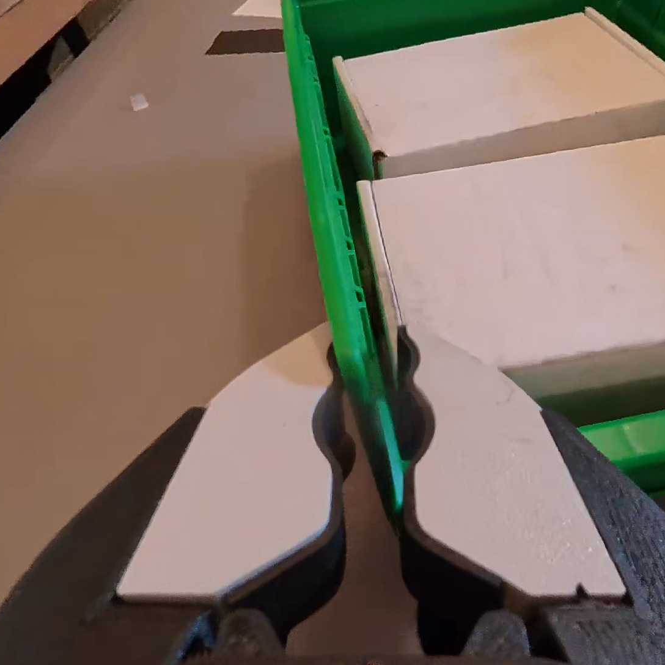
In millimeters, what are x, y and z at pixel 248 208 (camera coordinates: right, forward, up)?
(-48, 311, 74)

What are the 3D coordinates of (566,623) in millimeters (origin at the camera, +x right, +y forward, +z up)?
(29, 56, -36)

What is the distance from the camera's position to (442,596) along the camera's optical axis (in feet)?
0.22

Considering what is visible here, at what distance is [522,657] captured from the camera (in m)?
0.05

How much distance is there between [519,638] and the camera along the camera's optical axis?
0.178ft

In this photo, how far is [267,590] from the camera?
0.213 ft

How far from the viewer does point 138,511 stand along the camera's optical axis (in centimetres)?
7.5

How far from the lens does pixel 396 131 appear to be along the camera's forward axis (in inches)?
9.10

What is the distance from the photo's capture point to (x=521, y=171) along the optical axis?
0.658 feet

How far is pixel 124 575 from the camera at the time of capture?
6.6cm

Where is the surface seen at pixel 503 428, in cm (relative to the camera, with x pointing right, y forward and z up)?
(3.2, 8.7, -1.8)

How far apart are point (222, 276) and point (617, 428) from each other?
0.21m

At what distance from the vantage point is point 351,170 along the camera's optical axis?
0.28 meters
